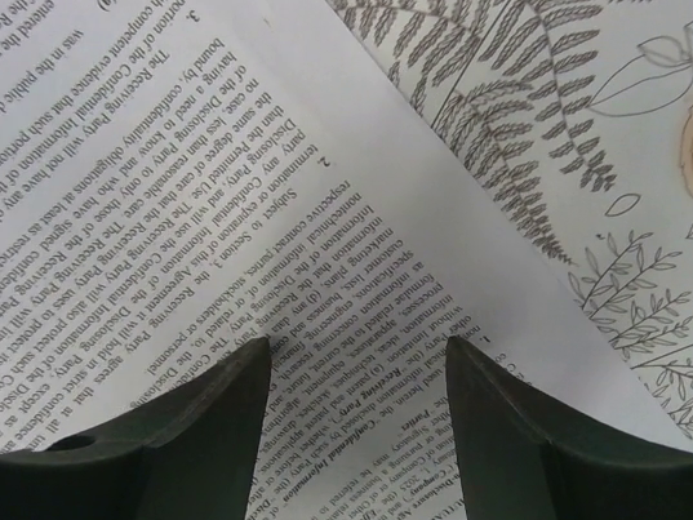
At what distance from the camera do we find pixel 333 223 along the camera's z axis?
0.461 feet

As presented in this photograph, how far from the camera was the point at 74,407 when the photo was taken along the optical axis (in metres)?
0.166

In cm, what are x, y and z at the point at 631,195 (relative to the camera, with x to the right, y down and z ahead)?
(7.5, -1.7, 13.2)

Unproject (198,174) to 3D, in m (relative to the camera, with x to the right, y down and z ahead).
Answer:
(-0.040, -0.023, 0.140)

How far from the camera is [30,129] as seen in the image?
0.140 metres

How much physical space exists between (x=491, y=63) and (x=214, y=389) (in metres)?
0.099

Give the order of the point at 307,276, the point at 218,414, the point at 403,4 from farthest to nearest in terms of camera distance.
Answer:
the point at 307,276 > the point at 403,4 > the point at 218,414

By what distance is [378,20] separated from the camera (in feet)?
0.408

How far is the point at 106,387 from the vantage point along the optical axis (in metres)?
0.163

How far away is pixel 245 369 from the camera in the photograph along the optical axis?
11.6cm

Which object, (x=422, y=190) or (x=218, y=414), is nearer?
(x=218, y=414)

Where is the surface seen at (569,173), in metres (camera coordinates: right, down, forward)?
(0.058, -0.023, 0.132)

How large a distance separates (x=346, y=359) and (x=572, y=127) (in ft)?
0.293

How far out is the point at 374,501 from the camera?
0.168 meters

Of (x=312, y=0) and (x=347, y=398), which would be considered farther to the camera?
(x=347, y=398)

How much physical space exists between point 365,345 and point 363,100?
0.069 m

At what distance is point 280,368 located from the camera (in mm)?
155

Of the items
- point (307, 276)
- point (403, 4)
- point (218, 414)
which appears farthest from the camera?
point (307, 276)

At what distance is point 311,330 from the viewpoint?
15.1cm

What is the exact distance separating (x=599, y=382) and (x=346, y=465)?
84mm

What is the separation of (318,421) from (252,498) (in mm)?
40

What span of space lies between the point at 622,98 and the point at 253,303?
11.3 centimetres

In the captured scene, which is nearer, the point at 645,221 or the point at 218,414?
the point at 218,414
